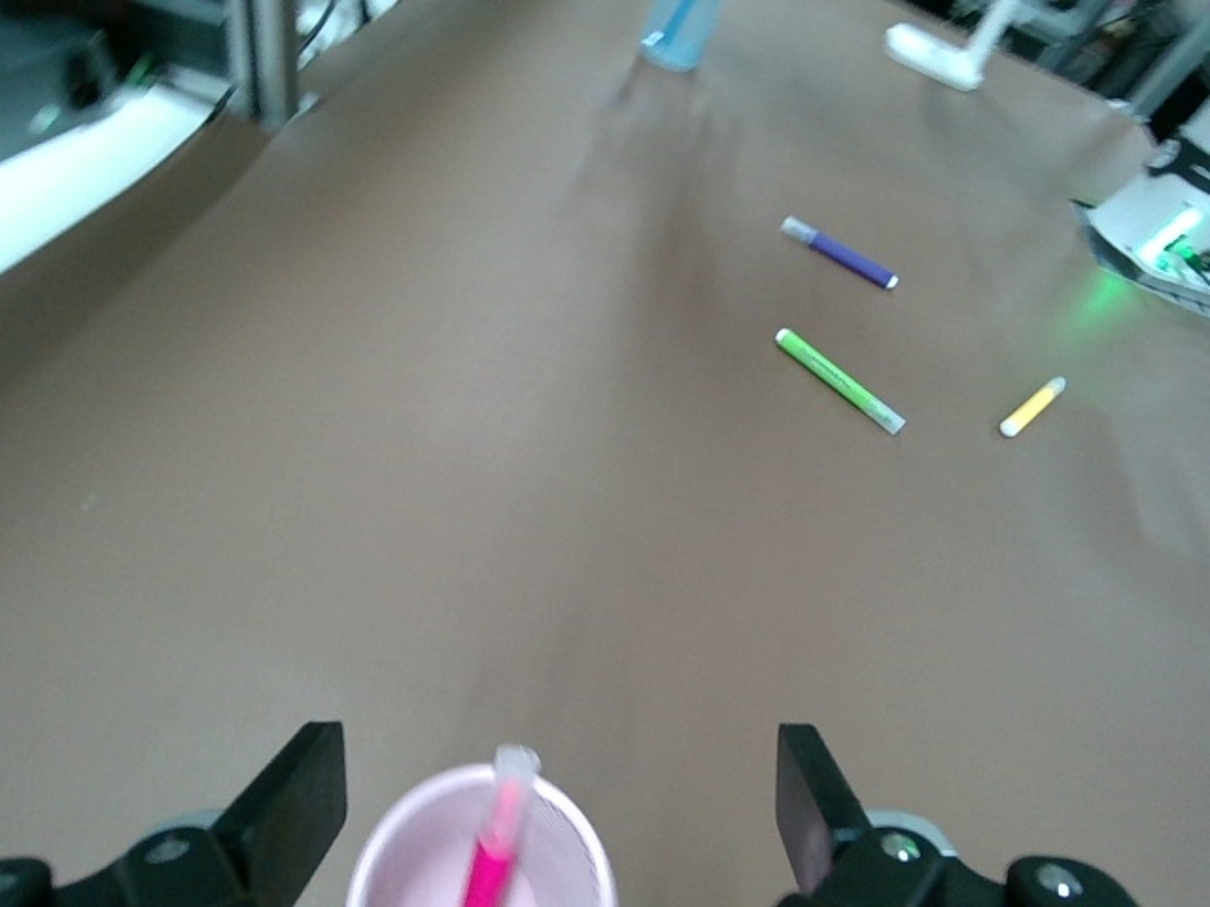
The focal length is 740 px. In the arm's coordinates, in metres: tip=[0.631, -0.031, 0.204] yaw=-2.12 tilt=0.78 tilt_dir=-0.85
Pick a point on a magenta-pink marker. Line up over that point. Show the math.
Magenta-pink marker: pixel (498, 845)
Where the gripper would land: (482, 848)
Offset right in the picture ≈ 0.006 m
Offset up in the picture ≈ 0.000 m
Picture right, in the arm's axes = (cos(yaw), sin(yaw)) = (cos(-2.12), sin(-2.12)) = (-0.522, -0.853)
Picture up, in the arm's axes = (-sin(yaw), cos(yaw)) = (0.853, -0.522)
Move = offset right × picture right + offset up × picture up = 0.006 × (-0.522, -0.853) + 0.000 × (0.853, -0.522) = (-0.003, -0.005) m
Target = tip + move = (0.631, -0.031) + (-0.003, -0.005) = (0.628, -0.036) m
Length of the move = √((-0.003)² + (-0.005)²) = 0.006 m
Already lined up (within 0.02 m)? 0.006 < 0.02, so yes
